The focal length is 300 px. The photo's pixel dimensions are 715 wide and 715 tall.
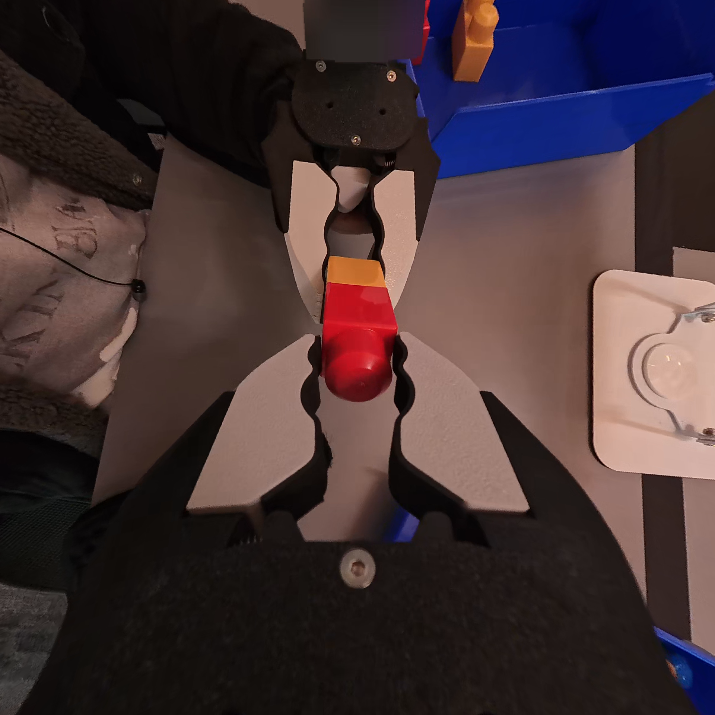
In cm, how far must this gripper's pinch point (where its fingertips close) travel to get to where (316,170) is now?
10.6

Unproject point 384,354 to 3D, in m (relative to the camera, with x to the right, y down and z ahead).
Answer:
(0.011, -0.001, 0.120)

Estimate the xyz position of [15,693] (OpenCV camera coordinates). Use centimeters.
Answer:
(-103.0, 101.1, 90.4)

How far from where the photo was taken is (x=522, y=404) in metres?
0.327

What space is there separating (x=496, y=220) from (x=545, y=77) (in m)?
0.205

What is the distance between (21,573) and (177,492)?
0.439 metres

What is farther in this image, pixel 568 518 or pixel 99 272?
pixel 99 272

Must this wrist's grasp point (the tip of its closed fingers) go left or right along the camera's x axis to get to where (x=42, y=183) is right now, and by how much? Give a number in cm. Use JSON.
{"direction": "left", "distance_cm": 26.2}

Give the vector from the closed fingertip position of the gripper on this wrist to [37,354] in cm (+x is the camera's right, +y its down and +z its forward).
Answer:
(-26.3, 0.6, 10.3)

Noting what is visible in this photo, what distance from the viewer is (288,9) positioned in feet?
1.194

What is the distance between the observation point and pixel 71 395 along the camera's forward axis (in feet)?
0.926

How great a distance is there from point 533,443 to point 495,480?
0.017 m

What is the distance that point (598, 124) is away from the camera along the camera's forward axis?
1.003 ft

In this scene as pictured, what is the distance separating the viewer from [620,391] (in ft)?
1.091

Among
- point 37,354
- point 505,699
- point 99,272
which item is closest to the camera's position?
point 505,699

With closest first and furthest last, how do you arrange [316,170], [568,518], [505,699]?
[505,699] → [568,518] → [316,170]

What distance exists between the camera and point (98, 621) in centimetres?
4.7

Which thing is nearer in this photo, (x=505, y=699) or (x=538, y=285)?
(x=505, y=699)

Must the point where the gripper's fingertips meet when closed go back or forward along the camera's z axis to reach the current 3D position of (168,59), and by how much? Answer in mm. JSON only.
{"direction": "forward", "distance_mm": 113}

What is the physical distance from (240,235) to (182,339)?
12.7 centimetres

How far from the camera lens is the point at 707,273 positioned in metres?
0.362

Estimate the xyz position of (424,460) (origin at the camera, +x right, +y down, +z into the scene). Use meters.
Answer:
(0.016, 0.025, 0.072)

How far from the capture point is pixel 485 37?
1.062ft

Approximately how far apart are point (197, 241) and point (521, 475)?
36.4cm

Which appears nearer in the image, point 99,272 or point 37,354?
point 37,354

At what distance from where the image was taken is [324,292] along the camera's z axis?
17.9 centimetres

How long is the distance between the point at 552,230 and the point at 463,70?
0.704 feet
